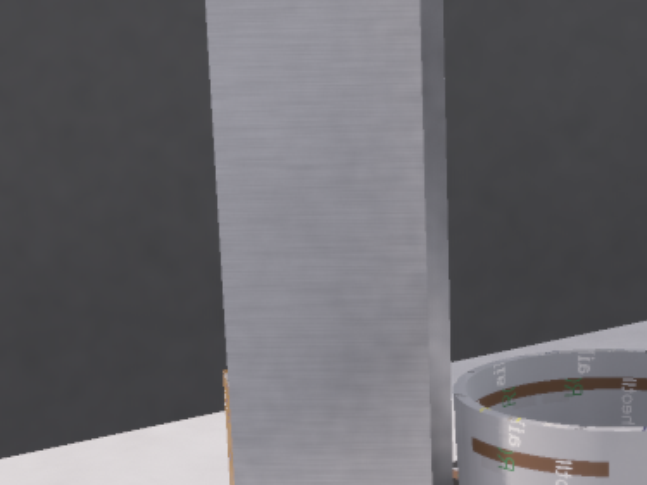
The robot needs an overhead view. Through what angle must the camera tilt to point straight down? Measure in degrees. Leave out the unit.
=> 82
